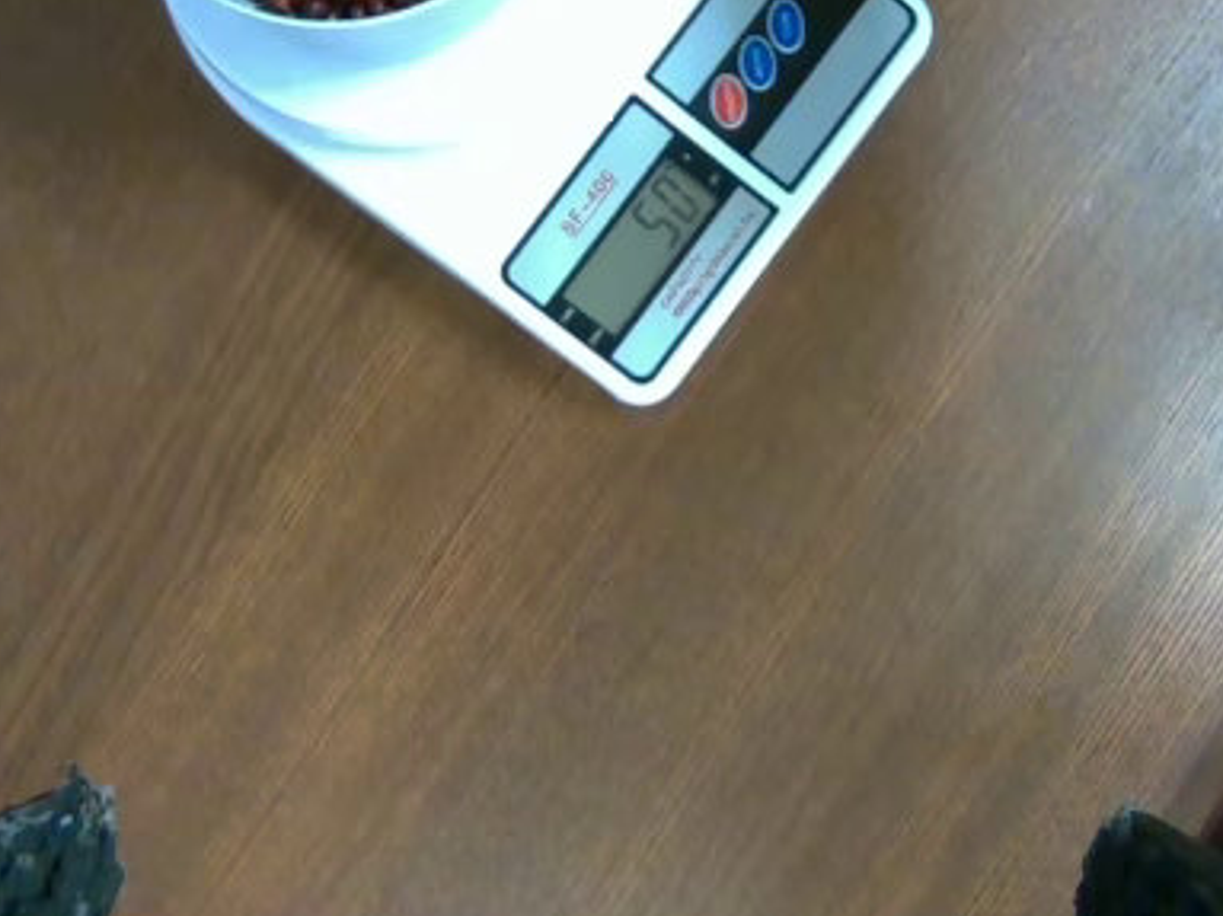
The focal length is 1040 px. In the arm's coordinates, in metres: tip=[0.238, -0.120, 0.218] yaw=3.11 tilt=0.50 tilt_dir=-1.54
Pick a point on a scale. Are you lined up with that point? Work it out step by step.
Scale: at (601, 145)
Where the gripper would land: (636, 636)
Error right in the picture ≈ -0.013 m
Error up in the picture ≈ 0.147 m
Picture right, in the arm's axes = (cos(yaw), sin(yaw)) = (cos(3.11), sin(3.11)) = (-1.000, 0.032)
Picture up, in the arm's axes = (-sin(yaw), cos(yaw)) = (-0.032, -1.000)
Move = error right · picture right + error up · picture up = -0.013 · (-1.000, 0.032) + 0.147 · (-0.032, -1.000) = (0.008, -0.147) m
Goal = tip + move = (0.238, -0.120) + (0.008, -0.147) = (0.246, -0.267) m
Length of the move = √(0.008² + (-0.147)²) = 0.147 m
Lined up (within 0.02 m)? 0.147 ≥ 0.02, so no
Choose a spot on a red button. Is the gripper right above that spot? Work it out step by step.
Red button: at (729, 94)
Where the gripper would land: (636, 636)
Error right in the picture ≈ 0.026 m
Error up in the picture ≈ 0.164 m
Picture right, in the arm's axes = (cos(yaw), sin(yaw)) = (cos(3.11), sin(3.11)) = (-1.000, 0.032)
Picture up, in the arm's axes = (-sin(yaw), cos(yaw)) = (-0.032, -1.000)
Move = error right · picture right + error up · picture up = 0.026 · (-1.000, 0.032) + 0.164 · (-0.032, -1.000) = (-0.031, -0.163) m
Goal = tip + move = (0.238, -0.120) + (-0.031, -0.163) = (0.207, -0.283) m
Length of the move = √((-0.031)² + (-0.163)²) = 0.166 m
Lined up (within 0.02 m)? 0.166 ≥ 0.02, so no
